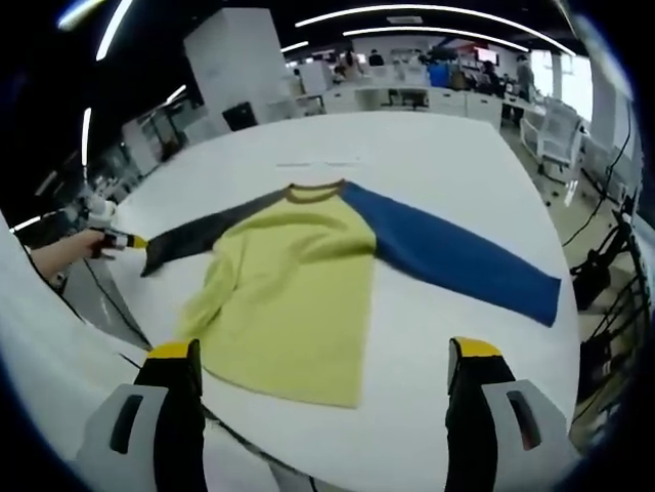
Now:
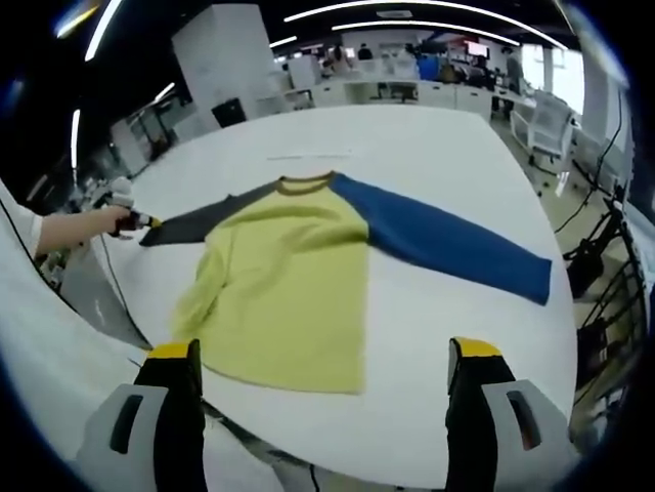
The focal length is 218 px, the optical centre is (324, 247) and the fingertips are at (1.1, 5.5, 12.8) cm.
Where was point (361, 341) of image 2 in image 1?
[361, 352]
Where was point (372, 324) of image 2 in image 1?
[374, 337]
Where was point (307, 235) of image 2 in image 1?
[314, 245]
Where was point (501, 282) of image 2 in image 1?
[508, 301]
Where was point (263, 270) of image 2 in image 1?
[271, 276]
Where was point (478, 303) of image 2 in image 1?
[483, 321]
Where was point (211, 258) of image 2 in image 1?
[220, 265]
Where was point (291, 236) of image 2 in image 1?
[299, 245]
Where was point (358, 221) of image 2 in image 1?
[366, 232]
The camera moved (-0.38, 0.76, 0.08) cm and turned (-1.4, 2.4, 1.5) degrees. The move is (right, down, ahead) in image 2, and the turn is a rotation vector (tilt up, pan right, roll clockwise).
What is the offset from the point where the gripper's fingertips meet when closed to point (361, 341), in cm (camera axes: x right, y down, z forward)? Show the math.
In image 1: (361, 352)
Lens distortion: small
With the camera's turn undone = (361, 352) rotated by (1.4, -2.4, -1.5) degrees = (354, 344)
Disparity in x = 354 - 361 = -7 px, too small to triangulate
Depth ≈ 22.1 cm
Right of the camera ≈ 4.0 cm
Down from the camera ≈ 10.4 cm
Offset = (right, down, depth) - fingertips = (4.0, 10.4, 22.1) - (1.1, 5.5, 12.8) = (2.9, 4.9, 9.3) cm
Between the fingers? no
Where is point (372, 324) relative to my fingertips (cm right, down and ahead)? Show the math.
In image 1: (374, 337)
Lens distortion: small
With the camera's turn undone = (374, 337) rotated by (1.4, -2.4, -1.5) degrees = (366, 329)
Disparity in x = 366 - 372 = -6 px, too small to triangulate
Depth ≈ 23.2 cm
Right of the camera ≈ 5.4 cm
Down from the camera ≈ 8.8 cm
Offset = (right, down, depth) - fingertips = (5.4, 8.8, 23.2) - (1.1, 5.5, 12.8) = (4.3, 3.3, 10.4) cm
Between the fingers? no
